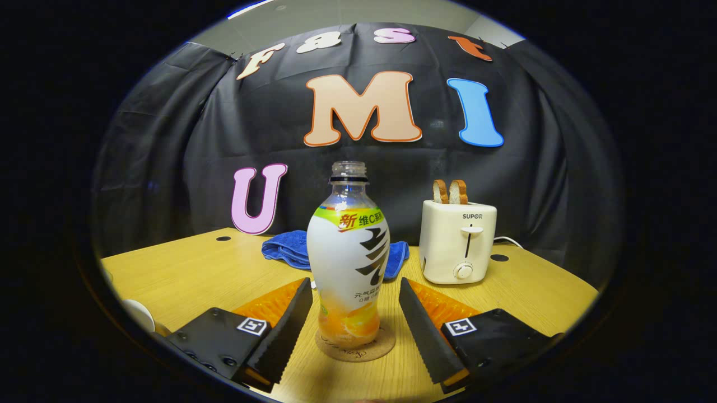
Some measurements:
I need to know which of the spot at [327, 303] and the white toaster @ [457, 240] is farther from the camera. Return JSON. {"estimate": "white toaster @ [457, 240]"}
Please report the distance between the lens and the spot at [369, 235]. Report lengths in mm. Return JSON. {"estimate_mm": 126}
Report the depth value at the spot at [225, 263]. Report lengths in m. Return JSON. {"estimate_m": 0.352}
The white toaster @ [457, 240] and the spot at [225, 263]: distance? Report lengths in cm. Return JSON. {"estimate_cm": 53.4}
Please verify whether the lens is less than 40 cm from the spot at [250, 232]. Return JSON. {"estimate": false}
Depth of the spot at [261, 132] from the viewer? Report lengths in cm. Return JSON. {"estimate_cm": 69.1}
